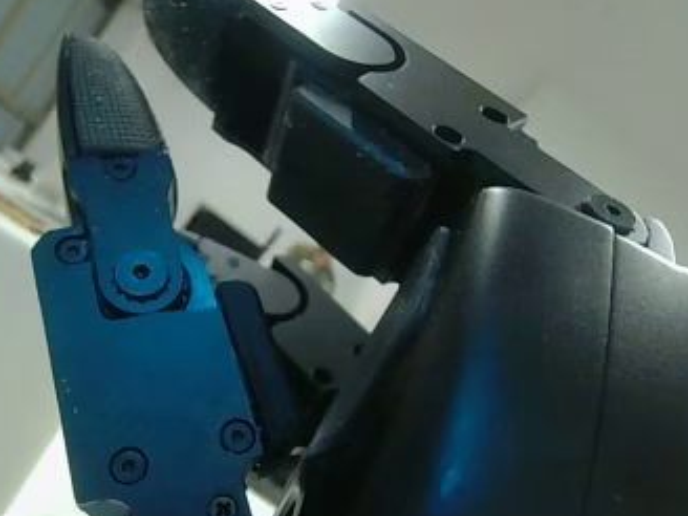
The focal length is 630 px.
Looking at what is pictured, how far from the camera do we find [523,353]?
0.060 metres

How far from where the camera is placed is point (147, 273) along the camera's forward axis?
0.259 ft

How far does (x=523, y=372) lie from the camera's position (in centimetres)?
5.9

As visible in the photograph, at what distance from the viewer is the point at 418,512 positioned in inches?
2.05

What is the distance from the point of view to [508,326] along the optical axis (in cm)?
6.1

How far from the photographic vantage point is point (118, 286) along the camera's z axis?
77 mm

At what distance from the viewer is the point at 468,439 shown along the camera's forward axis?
5.5 centimetres
